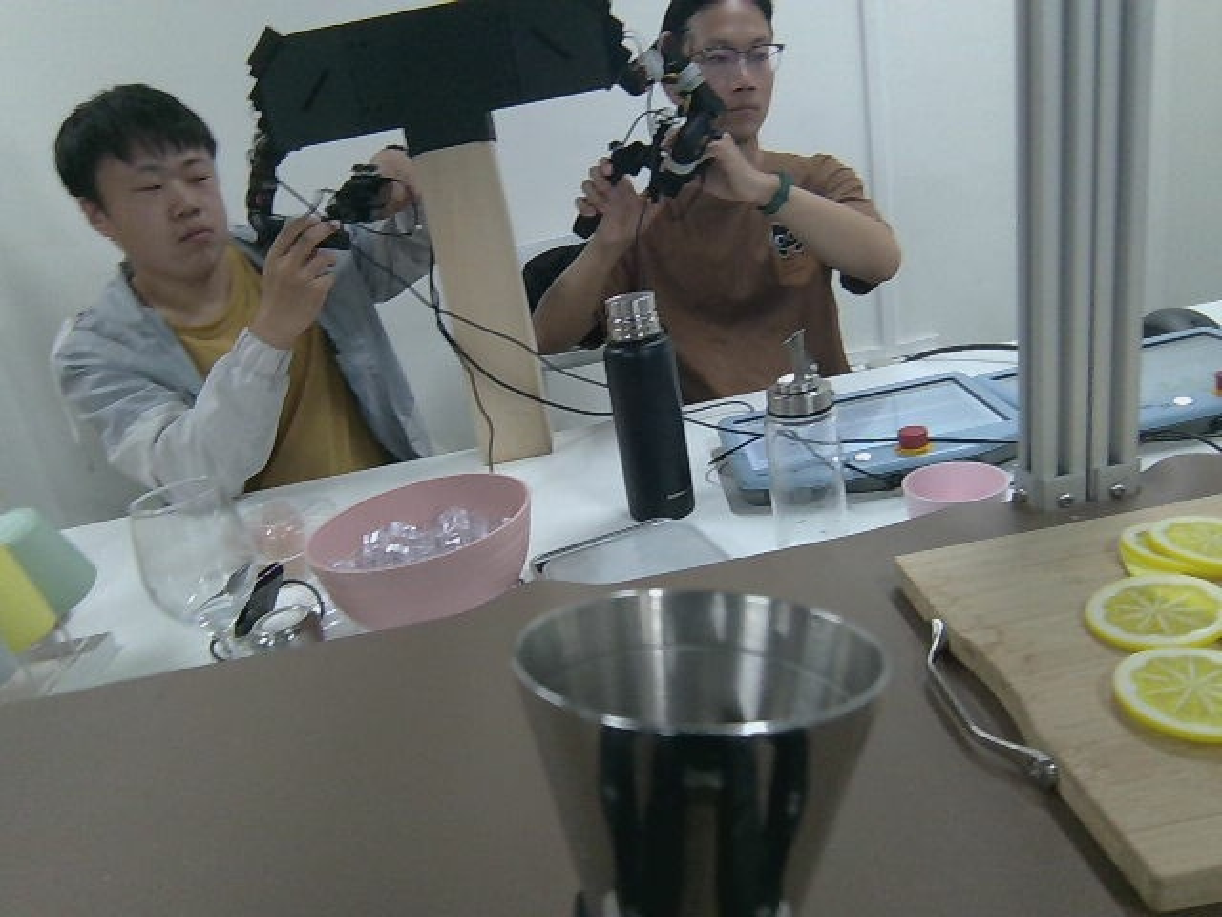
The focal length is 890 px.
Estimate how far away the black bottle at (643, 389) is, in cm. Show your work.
Actual span ~ 22.0 cm
Edge pixels: (628, 293), (664, 515)
Span in pixels = sqrt((664 - 628)**2 + (515 - 293)**2) = 225 px
Depth = focal length * actual span / span in pixels = 890 * 22.0 / 225 = 87.0 cm
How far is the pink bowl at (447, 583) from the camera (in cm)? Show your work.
Actual span ~ 16.6 cm
Edge pixels: (315, 574), (528, 527)
Span in pixels = sqrt((528 - 315)**2 + (574 - 527)**2) = 218 px
Depth = focal length * actual span / span in pixels = 890 * 16.6 / 218 = 67.8 cm
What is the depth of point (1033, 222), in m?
0.499
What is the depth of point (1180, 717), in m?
0.345
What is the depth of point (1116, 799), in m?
0.321
